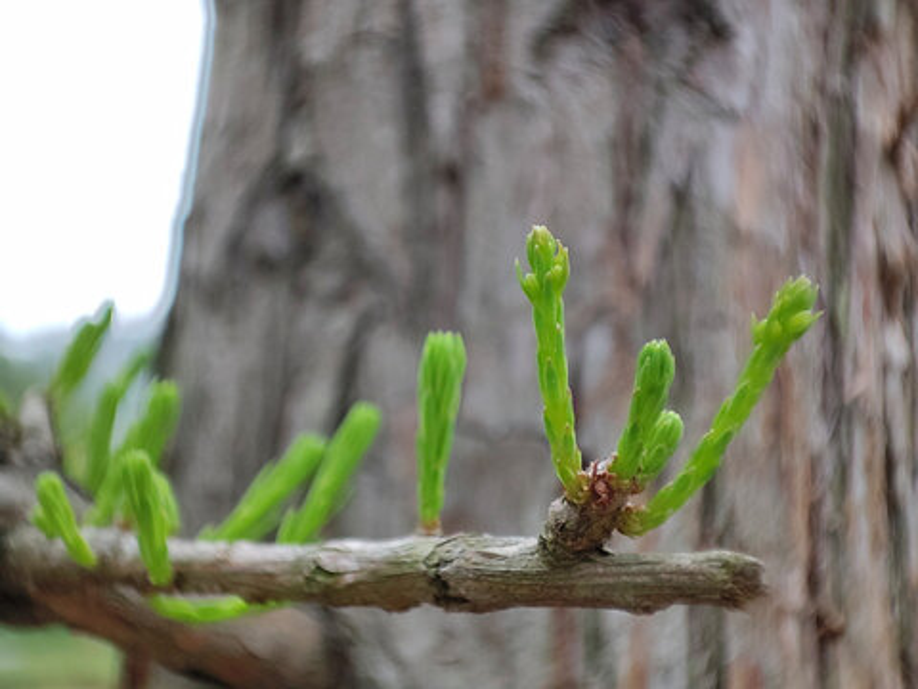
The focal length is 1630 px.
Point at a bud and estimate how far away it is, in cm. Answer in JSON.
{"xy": [645, 404], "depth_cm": 11.9}
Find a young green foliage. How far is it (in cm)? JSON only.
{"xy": [553, 351], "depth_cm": 12.2}
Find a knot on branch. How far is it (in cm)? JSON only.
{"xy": [588, 513], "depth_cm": 12.6}
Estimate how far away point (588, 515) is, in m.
0.13
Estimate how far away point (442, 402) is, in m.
0.15
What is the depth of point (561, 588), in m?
0.13
